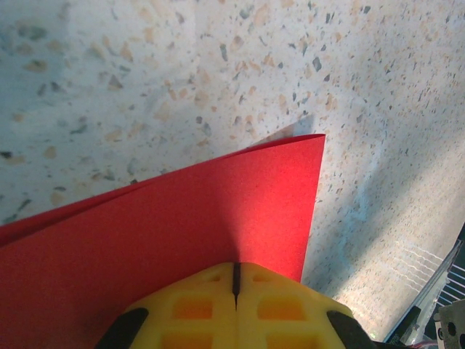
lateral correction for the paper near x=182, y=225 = Left.
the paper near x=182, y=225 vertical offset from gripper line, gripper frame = Up 2.9cm.
